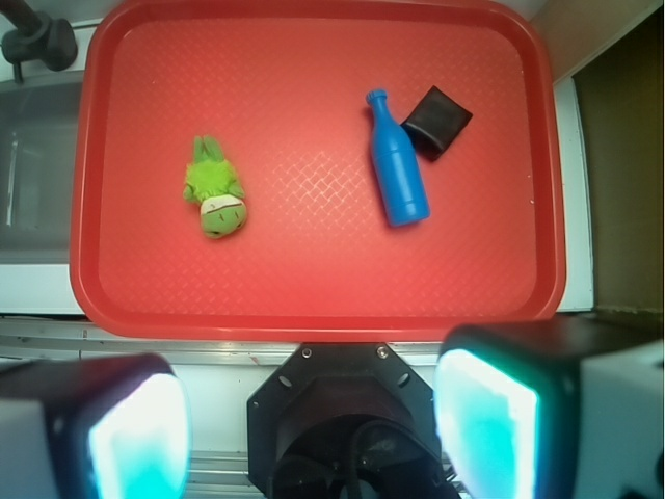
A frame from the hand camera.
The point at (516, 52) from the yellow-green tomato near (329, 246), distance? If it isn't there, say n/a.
n/a
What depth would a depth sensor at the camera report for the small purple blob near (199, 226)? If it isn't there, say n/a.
n/a
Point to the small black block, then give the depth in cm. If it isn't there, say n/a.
(436, 122), 26.2 cm
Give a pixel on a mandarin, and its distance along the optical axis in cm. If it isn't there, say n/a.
n/a
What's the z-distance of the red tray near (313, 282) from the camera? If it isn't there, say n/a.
28.4 cm
